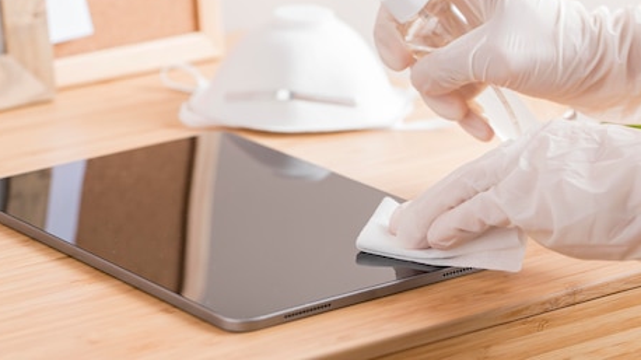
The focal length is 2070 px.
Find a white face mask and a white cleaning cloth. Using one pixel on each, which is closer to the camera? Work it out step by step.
White face mask: at (297, 79), depth ≈ 138.2 cm
White cleaning cloth: at (459, 257), depth ≈ 110.7 cm
Depths: 110.7 < 138.2
Closer to the camera: white cleaning cloth
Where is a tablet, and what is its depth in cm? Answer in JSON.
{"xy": [210, 229], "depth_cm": 116.6}
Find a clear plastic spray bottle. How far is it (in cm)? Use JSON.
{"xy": [427, 20], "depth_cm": 125.4}
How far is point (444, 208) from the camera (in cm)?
111.7
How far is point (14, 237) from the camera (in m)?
1.181
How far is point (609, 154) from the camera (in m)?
1.104
